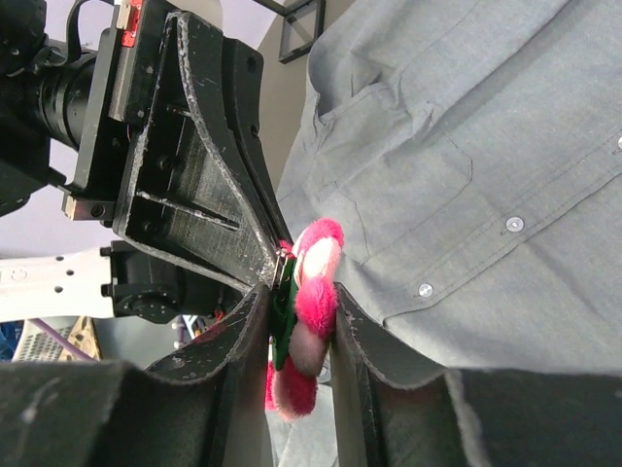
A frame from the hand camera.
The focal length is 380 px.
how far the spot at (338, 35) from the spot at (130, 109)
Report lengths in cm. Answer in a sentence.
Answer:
The 3D distance between the spot at (338, 35) and the spot at (130, 109) comes to 36 centimetres.
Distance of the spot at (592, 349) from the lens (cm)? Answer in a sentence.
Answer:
Relative to the camera, the spot at (592, 349) sits at a depth of 25 centimetres.
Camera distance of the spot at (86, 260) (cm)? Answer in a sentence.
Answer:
The camera sees the spot at (86, 260) at a depth of 40 centimetres.
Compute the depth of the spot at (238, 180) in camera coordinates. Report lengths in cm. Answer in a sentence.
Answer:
In this image, the depth of the spot at (238, 180) is roughly 15 centimetres.
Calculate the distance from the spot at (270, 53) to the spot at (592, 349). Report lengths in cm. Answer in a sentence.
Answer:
The spot at (270, 53) and the spot at (592, 349) sit about 51 centimetres from each other.
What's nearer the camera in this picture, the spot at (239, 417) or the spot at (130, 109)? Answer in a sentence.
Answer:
Of the spot at (239, 417) and the spot at (130, 109), the one in front from the camera's view is the spot at (239, 417).
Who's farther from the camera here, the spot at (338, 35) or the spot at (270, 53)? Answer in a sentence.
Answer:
Comparing how far the spot at (338, 35) and the spot at (270, 53) are from the camera, the farther is the spot at (270, 53).
